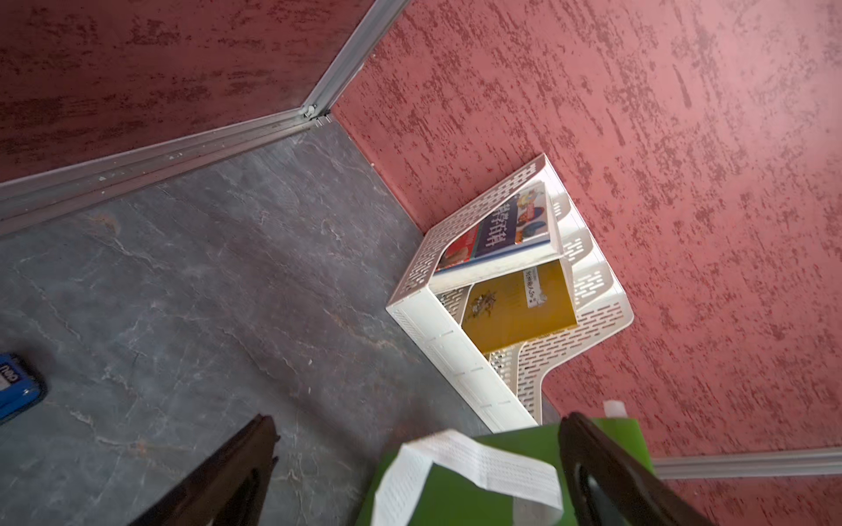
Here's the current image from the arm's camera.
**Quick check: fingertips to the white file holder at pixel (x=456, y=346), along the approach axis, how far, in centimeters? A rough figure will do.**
Something like 29 cm.

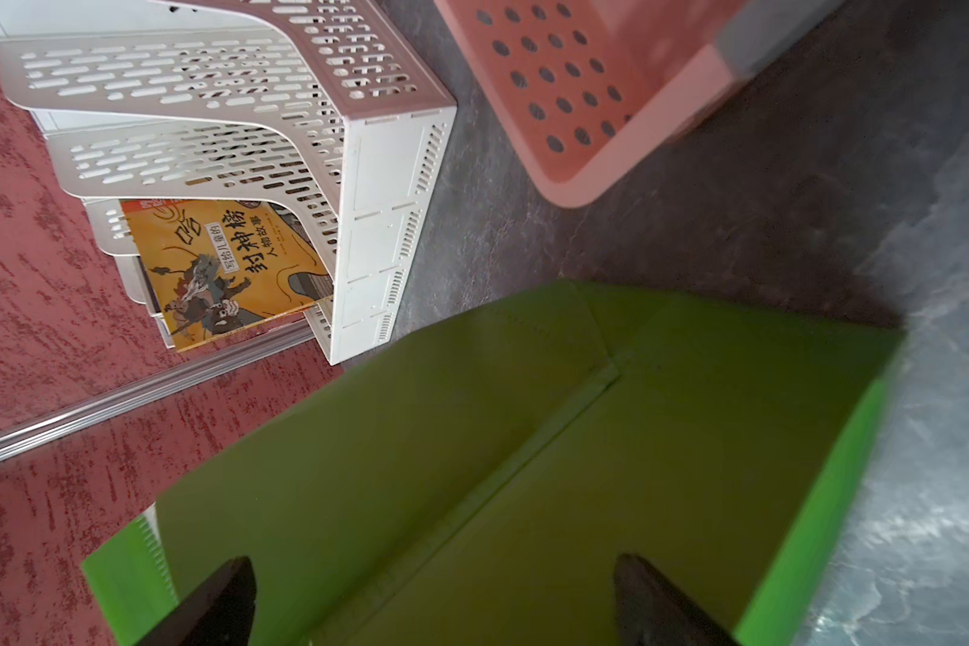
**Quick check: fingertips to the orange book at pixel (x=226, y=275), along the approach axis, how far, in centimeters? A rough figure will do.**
Something like 31 cm.

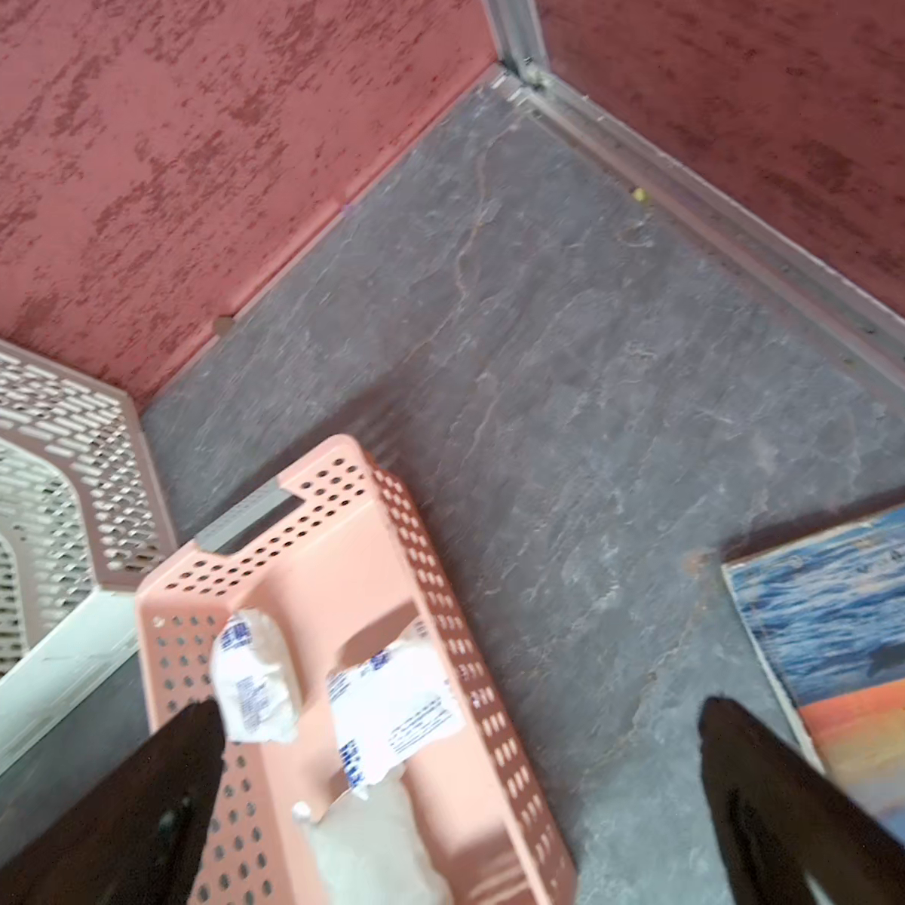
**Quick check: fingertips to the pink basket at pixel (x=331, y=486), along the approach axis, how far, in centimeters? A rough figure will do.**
Something like 26 cm.

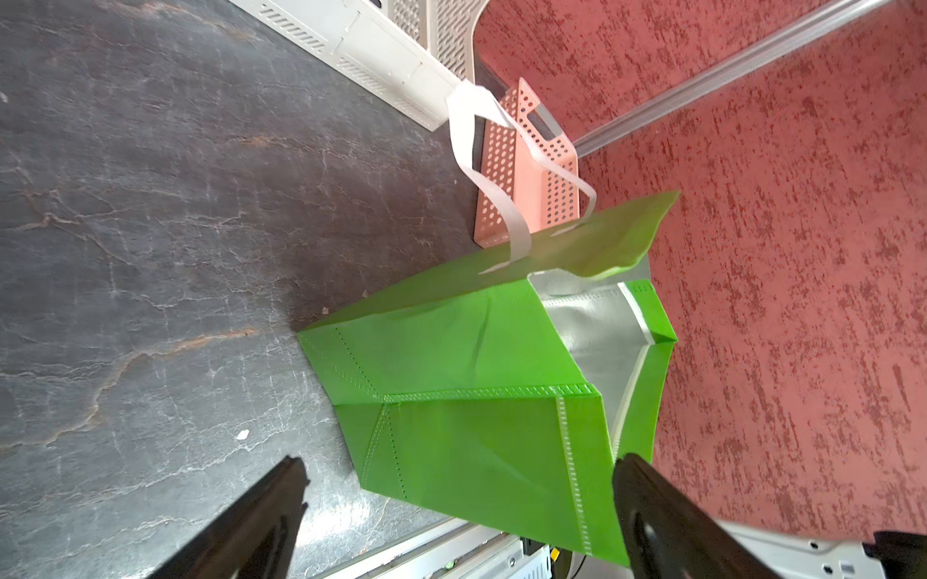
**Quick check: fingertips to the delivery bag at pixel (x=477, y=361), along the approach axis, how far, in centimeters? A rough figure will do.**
Something like 8 cm.

